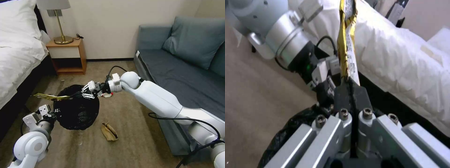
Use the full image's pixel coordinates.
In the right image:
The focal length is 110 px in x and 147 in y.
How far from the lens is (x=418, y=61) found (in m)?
0.622

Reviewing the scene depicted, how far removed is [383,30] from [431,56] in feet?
1.576

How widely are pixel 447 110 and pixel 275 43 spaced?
874 millimetres

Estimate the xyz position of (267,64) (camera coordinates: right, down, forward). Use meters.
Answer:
(-0.543, -0.114, 0.896)

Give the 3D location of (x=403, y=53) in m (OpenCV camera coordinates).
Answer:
(0.358, -0.121, 0.613)

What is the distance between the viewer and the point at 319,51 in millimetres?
710

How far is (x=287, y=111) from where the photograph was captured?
72.9 cm

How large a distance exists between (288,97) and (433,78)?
898mm

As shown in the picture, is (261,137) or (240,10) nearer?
(240,10)

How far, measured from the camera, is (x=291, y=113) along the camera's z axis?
2.394 ft

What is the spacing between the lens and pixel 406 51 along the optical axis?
61.8 centimetres

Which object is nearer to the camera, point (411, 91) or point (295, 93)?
point (411, 91)

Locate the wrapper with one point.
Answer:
[347,39]

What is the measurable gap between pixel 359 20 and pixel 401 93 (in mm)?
399

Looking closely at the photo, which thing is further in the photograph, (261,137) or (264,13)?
(261,137)

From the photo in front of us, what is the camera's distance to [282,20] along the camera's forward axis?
0.770 ft

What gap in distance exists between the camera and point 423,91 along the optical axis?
0.642m

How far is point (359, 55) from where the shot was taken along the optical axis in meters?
0.636
